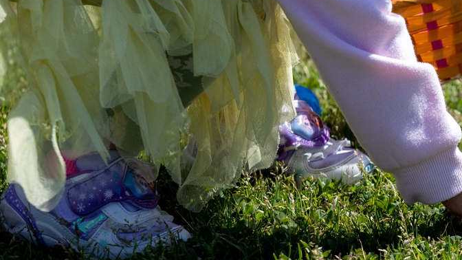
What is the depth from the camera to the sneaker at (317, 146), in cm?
203.1
